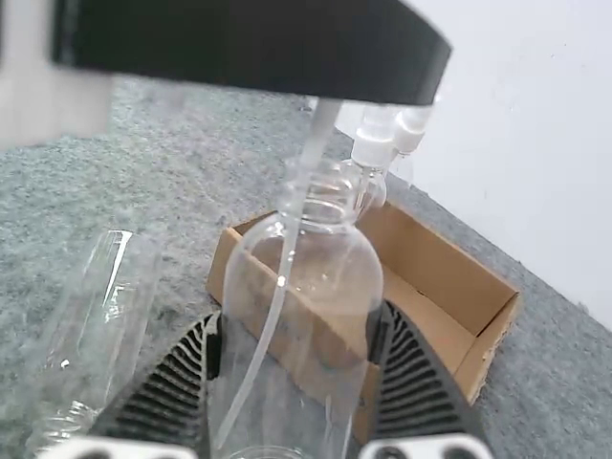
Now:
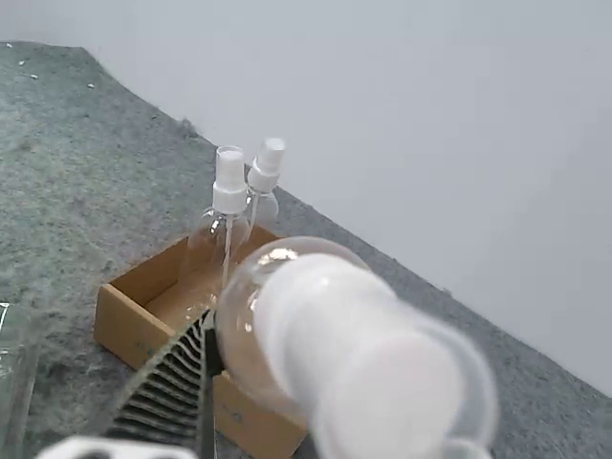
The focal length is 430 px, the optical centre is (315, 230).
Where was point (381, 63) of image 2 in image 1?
[537, 32]
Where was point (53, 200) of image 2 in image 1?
[173, 150]
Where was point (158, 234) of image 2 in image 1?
[270, 197]
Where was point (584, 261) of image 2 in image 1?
out of view
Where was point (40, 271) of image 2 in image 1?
[158, 214]
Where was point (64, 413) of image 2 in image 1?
hidden
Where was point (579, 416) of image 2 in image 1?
out of view
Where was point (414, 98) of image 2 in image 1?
[575, 73]
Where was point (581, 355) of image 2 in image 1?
out of view
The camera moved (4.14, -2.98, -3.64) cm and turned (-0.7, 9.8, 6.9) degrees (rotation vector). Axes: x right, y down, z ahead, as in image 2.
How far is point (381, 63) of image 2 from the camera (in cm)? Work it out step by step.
Match in image 1: (537, 32)
Lens distortion: small
With the camera's turn undone = (537, 32) rotated by (0.7, -9.8, -6.9) degrees = (428, 19)
Shift in x = 428 − 381 = 47 px
Pixels from centre = 428 − 315 = 113 px
Depth = (focal length × move right − pixels from centre × move ahead) ÷ shift = (430 × 4.14 − 113 × (-3.64)) ÷ 47 = (1780.2 − (-411.32)) ÷ 47 = 2191.52 ÷ 47 = 46.6 cm
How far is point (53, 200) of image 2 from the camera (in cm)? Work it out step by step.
Match in image 1: (173, 150)
Lens distortion: small
With the camera's turn undone = (173, 150) rotated by (0.7, -9.8, -6.9) degrees = (75, 162)
Shift in y = 162 − 200 = -38 px
Pixels from centre = 162 − 230 = -68 px
Depth = (focal length × move down − pixels from centre × move ahead) ÷ shift = (430 × (-2.98) − (-68) × (-3.64)) ÷ (-38) = (-1281.4 − 247.52) ÷ (-38) = -1528.92 ÷ (-38) = 40.2 cm
